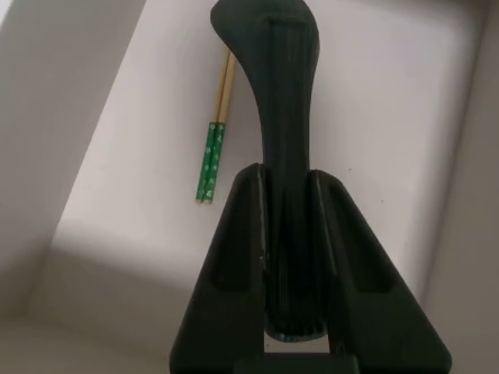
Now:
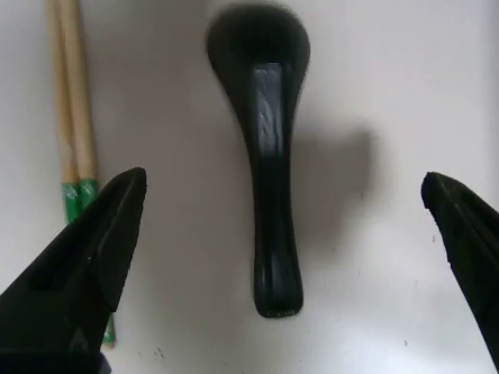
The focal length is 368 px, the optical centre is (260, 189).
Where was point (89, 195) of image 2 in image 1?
[218, 131]
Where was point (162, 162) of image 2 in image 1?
[257, 126]
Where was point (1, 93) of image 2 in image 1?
[190, 73]
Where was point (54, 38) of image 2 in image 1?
[222, 54]
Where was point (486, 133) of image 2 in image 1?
[426, 157]
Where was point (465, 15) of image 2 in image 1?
[431, 96]
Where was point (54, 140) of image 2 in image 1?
[208, 101]
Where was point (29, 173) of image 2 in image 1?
[193, 113]
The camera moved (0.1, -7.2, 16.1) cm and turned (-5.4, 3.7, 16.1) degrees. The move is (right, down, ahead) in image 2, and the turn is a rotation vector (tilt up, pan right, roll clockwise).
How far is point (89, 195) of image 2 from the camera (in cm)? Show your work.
In image 1: (218, 131)
Lens distortion: small
Without the rotation = (218, 131) rotated by (5.4, -3.7, -16.1) degrees = (173, 112)
Shift in x = 173 - 89 = 84 px
Pixels from centre = 173 - 260 = -87 px
Depth = (focal length · move right - pixels from centre · move ahead) / shift = (368 · 0.1 - (-87) · 16.1) / 84 = (36.8 - (-1400.7)) / 84 = 1437.5 / 84 = 17.1 cm
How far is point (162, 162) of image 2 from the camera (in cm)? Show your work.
In image 1: (257, 126)
Lens distortion: small
Without the rotation = (257, 126) rotated by (5.4, -3.7, -16.1) degrees = (210, 96)
Shift in y = 96 - 162 = -66 px
Pixels from centre = 96 - 189 = -93 px
Depth = (focal length · move down - pixels from centre · move ahead) / shift = (368 · (-7.2) - (-93) · 16.1) / (-66) = (-2649.6 - (-1497.3)) / (-66) = -1152.3 / (-66) = 17.5 cm
